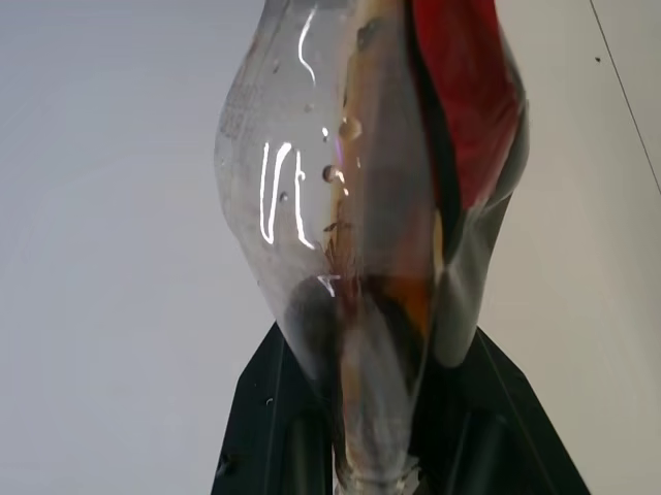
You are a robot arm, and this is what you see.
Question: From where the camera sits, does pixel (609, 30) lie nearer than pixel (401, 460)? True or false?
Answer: False

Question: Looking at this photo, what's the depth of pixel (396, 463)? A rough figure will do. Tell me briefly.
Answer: 3 in from the camera.

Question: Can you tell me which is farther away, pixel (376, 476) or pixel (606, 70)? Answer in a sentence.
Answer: Pixel (606, 70), it's more distant.

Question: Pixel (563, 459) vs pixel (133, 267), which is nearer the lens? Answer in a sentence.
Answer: The nearer one is pixel (563, 459).

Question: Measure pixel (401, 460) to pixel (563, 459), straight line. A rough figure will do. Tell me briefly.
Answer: Looks like 1 in.

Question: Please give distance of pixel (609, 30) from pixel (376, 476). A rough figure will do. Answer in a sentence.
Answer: They're about 13 in apart.

